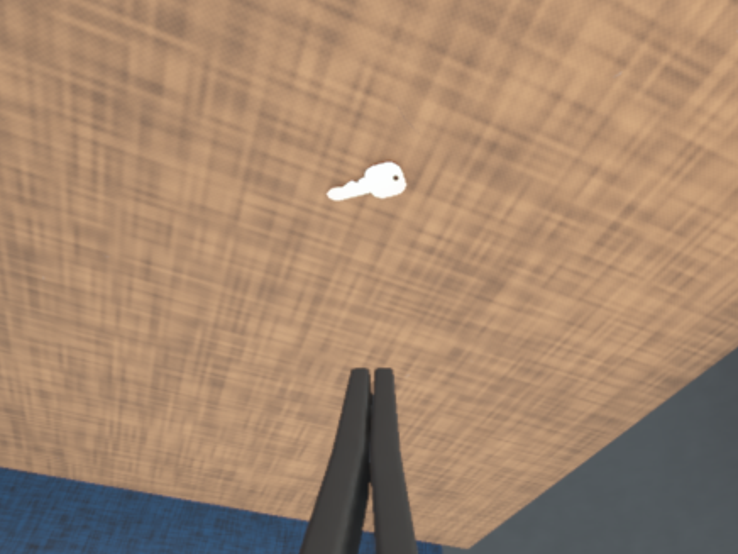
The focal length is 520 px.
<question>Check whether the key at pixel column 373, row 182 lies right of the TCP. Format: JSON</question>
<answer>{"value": false}</answer>
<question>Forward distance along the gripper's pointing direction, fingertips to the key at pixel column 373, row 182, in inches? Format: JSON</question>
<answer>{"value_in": 6.1}</answer>
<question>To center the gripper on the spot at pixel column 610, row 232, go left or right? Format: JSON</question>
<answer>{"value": "right"}</answer>
